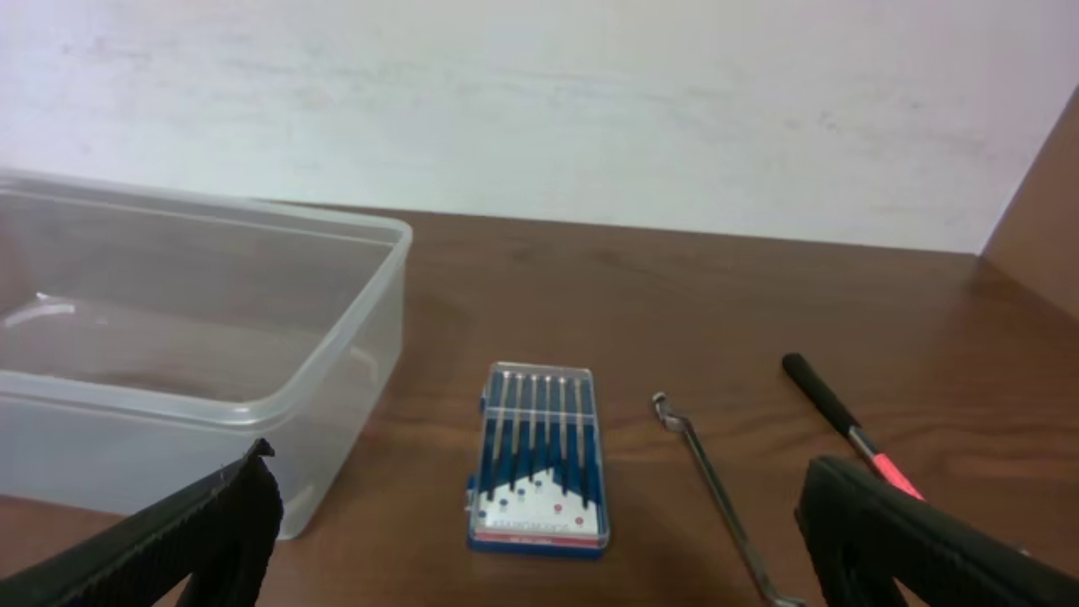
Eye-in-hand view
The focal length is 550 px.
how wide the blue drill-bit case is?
I'd estimate 6.9 cm.
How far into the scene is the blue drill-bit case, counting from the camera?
30.0 cm from the camera.
